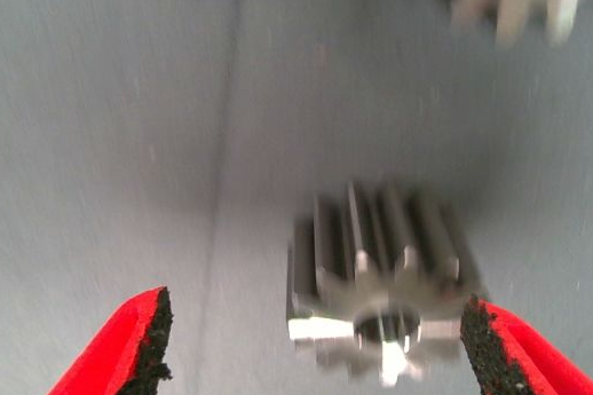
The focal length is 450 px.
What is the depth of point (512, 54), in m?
0.101
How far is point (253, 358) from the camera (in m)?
0.177
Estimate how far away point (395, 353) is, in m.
0.113
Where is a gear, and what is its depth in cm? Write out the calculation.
Pixel: (384, 276)
Endpoints: (288, 278), (482, 291)
Apparent span = √((482 − 288)² + (291 − 278)²) = 194 px
True span ≈ 4.9 cm
Depth = focal length × true span / apparent span = 450 × 4.9 / 194 = 11.4 cm
